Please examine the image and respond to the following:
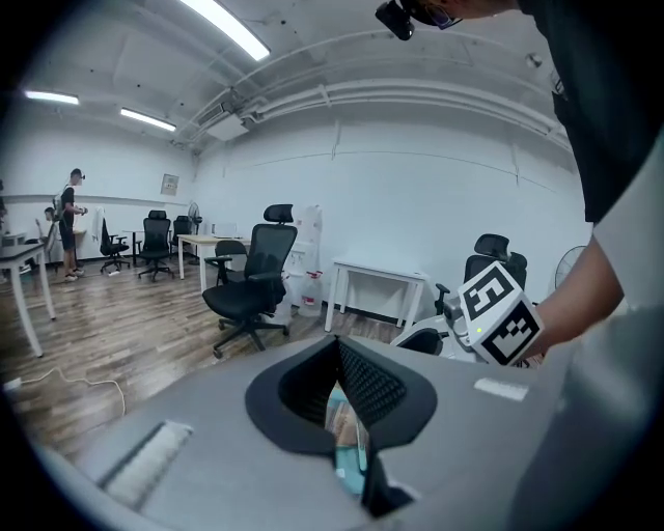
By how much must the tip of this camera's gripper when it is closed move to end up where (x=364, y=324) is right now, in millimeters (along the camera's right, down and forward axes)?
(366, 686, 1683)

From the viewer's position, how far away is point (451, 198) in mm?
1477

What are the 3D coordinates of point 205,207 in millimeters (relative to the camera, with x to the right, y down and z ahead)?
(-3044, -1314, 3011)

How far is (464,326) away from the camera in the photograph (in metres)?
0.139

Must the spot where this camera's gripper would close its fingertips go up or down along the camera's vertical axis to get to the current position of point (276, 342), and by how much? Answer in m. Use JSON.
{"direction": "down", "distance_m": 0.656}

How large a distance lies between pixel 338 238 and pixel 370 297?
0.861 metres

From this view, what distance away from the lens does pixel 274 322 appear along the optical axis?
1486mm

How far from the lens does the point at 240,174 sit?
99.34 inches

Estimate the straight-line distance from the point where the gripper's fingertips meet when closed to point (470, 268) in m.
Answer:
1.362

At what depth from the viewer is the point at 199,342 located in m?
0.984

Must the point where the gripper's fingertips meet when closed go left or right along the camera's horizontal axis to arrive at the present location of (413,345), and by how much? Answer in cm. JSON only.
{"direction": "right", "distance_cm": 10.9}

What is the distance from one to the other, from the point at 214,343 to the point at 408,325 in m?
1.684

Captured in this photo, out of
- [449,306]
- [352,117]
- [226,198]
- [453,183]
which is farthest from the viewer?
[226,198]

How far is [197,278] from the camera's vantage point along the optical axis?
2247mm

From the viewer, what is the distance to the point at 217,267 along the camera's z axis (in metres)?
3.008

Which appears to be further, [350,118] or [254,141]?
[254,141]

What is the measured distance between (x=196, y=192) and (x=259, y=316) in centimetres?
410.4

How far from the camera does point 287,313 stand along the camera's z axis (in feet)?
5.138

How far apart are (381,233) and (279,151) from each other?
2.108 meters

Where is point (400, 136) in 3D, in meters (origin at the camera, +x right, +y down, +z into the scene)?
(0.855, -1.611, 1.575)

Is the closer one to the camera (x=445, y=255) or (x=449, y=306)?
(x=449, y=306)

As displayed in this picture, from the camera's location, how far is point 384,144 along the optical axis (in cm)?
166.0

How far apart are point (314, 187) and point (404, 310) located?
199.6 cm

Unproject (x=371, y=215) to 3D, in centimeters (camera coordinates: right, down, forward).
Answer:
(46.4, -58.0, 182.4)

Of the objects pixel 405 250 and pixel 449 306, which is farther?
pixel 405 250

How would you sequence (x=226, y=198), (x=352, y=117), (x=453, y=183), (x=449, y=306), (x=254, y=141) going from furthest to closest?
(x=226, y=198)
(x=254, y=141)
(x=352, y=117)
(x=453, y=183)
(x=449, y=306)

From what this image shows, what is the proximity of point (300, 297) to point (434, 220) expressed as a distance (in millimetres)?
1836
